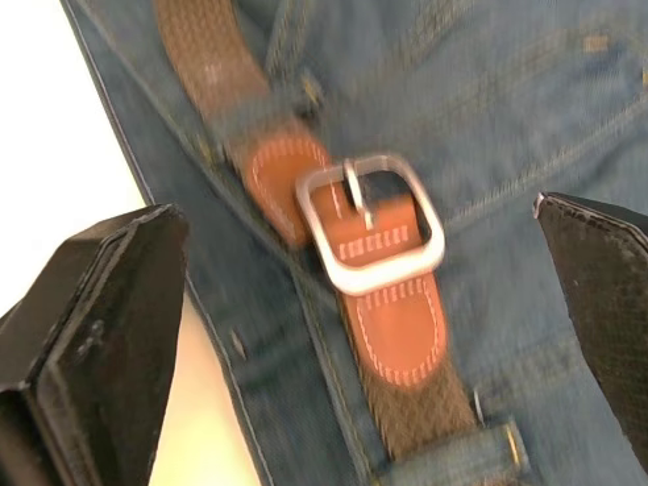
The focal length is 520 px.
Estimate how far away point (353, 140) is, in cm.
19.7
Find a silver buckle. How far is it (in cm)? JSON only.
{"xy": [354, 281], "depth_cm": 15.8}
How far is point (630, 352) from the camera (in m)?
0.072
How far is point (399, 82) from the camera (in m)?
0.206
